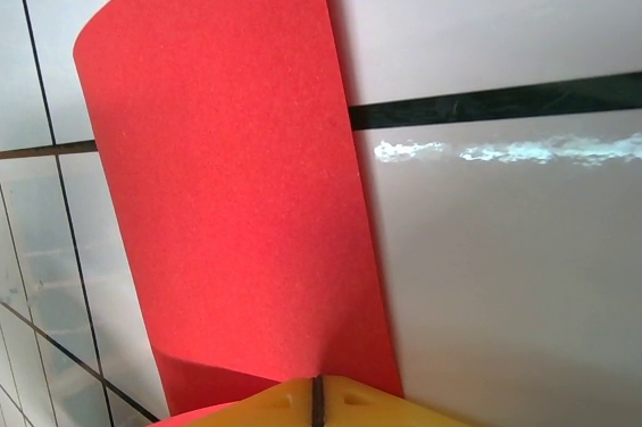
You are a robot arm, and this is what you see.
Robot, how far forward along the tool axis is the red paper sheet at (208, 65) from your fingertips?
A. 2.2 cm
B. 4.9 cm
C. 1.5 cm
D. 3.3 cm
D. 3.3 cm

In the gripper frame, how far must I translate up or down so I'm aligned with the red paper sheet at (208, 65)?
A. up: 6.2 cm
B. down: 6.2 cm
A. up: 6.2 cm

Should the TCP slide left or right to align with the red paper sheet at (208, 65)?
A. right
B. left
B. left

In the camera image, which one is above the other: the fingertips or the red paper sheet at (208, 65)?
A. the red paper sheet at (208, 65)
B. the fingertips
A. the red paper sheet at (208, 65)

